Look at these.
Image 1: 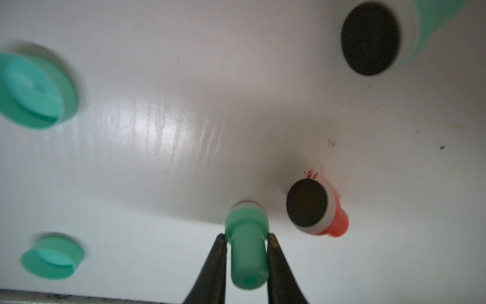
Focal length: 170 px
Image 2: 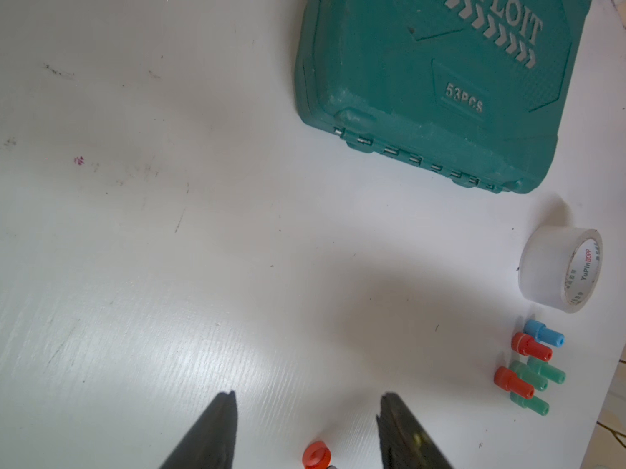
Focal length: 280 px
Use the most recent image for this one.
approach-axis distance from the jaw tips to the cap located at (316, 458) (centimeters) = 8.5
